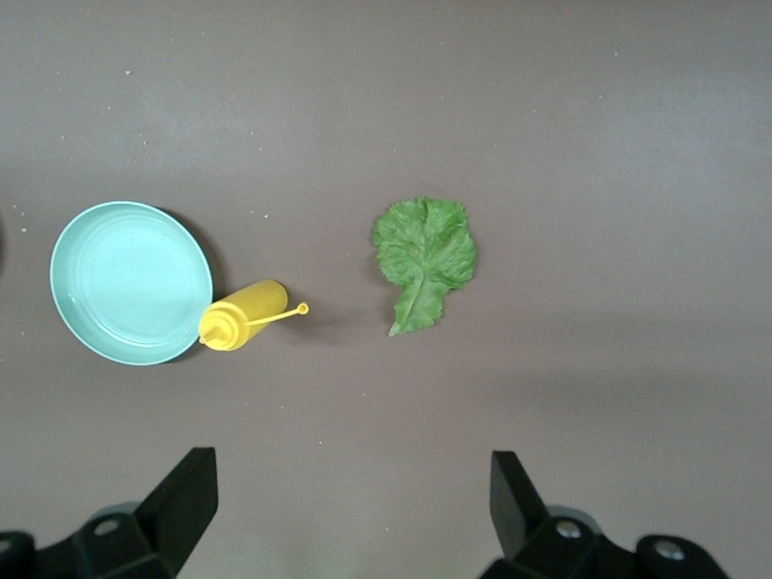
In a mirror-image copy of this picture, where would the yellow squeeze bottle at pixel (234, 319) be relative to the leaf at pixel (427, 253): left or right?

right

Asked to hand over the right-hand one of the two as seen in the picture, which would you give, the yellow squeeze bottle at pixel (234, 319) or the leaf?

the leaf

